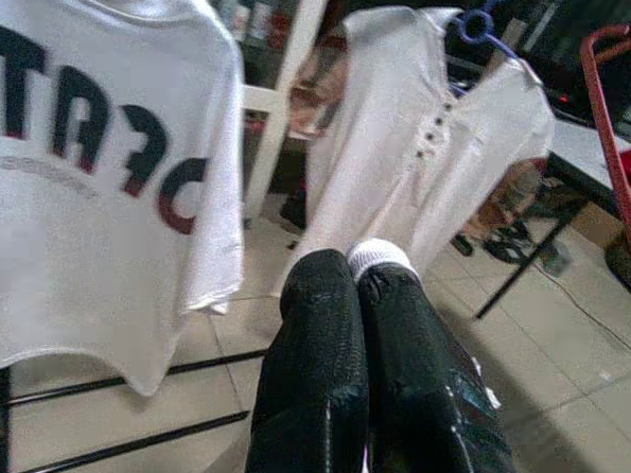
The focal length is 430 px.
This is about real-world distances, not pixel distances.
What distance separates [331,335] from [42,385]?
3.181 feet

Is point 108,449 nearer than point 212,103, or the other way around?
point 212,103

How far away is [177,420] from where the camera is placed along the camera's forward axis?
2.806ft

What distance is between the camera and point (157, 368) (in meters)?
0.603

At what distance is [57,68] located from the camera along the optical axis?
1.321 feet

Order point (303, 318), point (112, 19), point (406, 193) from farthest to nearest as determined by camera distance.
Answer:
point (406, 193)
point (112, 19)
point (303, 318)

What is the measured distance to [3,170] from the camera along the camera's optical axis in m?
0.472

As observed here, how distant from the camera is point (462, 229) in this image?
28.82 inches

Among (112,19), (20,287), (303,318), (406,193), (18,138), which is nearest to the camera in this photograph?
(303,318)

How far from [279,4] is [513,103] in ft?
2.193

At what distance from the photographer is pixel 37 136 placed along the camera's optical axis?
1.478 ft

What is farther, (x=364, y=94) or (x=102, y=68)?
(x=364, y=94)

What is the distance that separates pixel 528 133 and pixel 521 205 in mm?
116

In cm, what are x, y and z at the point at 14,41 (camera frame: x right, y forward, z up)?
(-27.6, 39.6, 17.8)

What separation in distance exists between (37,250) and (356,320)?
57.5 cm

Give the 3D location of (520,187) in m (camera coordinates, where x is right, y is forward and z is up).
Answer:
(0.323, 0.673, 0.078)

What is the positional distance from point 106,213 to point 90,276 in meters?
0.107

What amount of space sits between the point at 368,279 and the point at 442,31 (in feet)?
1.986

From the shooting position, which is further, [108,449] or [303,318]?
[108,449]

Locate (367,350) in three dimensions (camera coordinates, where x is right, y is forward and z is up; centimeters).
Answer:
(0.8, 6.9, -1.8)

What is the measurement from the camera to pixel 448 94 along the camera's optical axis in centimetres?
62.5

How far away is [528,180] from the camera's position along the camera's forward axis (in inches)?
26.21

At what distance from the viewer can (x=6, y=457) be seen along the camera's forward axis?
2.367 feet
